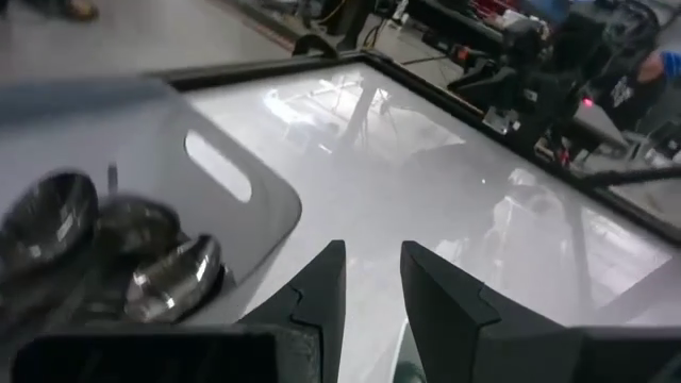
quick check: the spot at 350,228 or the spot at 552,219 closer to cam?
the spot at 350,228
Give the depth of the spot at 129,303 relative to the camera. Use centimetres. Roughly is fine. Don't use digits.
seventeen centimetres
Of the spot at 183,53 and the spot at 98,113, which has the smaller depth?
the spot at 98,113
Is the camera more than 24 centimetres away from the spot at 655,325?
yes
